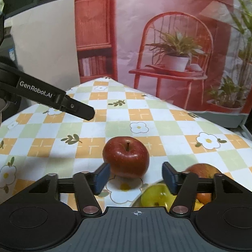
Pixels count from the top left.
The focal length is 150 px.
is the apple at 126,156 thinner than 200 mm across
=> yep
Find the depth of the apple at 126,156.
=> around 195 mm
